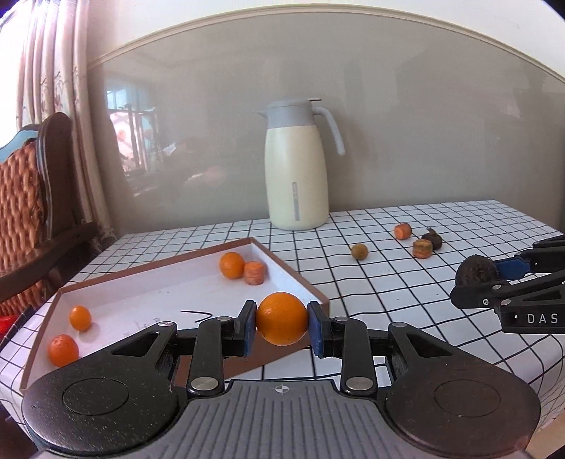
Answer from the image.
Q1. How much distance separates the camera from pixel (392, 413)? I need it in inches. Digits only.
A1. 1.9

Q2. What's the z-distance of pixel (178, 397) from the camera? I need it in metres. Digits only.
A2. 0.055

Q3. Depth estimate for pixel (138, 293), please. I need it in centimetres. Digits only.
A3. 35.7

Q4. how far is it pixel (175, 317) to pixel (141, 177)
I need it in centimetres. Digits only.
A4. 50.4

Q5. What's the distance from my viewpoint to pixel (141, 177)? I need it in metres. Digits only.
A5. 0.644

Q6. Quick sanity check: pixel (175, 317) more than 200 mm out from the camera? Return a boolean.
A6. true

